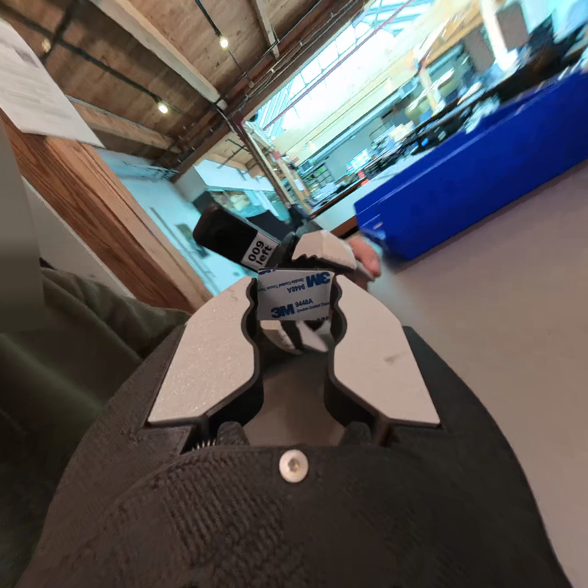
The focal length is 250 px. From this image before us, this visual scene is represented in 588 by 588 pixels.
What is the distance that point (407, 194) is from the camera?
336 millimetres

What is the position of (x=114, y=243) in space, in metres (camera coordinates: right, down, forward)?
(-0.616, -0.175, 0.844)

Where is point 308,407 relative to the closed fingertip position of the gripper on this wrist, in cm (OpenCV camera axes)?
(1.4, 11.8, 9.5)

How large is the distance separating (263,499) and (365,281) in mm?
223

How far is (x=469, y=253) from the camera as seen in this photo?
302 millimetres

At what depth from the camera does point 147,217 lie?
3.109ft

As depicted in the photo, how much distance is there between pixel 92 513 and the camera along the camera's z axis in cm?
4.7

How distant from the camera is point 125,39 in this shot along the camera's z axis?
275.3 cm

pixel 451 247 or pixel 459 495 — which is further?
pixel 451 247

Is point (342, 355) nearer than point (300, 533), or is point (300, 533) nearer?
point (300, 533)

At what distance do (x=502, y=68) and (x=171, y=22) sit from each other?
3704 millimetres

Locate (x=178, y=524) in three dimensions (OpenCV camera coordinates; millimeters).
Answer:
(-20, 40, 42)

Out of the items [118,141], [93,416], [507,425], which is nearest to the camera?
[507,425]

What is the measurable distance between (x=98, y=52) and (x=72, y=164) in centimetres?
330.3

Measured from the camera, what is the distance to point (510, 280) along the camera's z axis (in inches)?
8.80

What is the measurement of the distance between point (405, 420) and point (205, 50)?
16.744ft

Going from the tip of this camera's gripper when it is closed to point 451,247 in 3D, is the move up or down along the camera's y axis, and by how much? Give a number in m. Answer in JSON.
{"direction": "up", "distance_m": 0.055}

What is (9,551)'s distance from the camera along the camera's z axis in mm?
192

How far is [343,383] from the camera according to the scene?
0.233 feet

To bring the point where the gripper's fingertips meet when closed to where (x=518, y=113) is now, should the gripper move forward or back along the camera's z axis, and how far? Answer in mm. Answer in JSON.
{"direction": "forward", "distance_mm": 151}

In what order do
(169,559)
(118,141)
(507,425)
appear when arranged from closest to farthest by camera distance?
(169,559) < (507,425) < (118,141)

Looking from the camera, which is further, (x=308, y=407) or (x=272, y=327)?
(x=308, y=407)

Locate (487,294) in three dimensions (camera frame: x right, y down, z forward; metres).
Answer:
(0.178, 0.000, 0.227)

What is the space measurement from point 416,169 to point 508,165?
20.7cm

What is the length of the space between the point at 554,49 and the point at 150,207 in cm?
528.7

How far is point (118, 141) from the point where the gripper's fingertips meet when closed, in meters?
5.36

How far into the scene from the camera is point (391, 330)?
0.09 metres
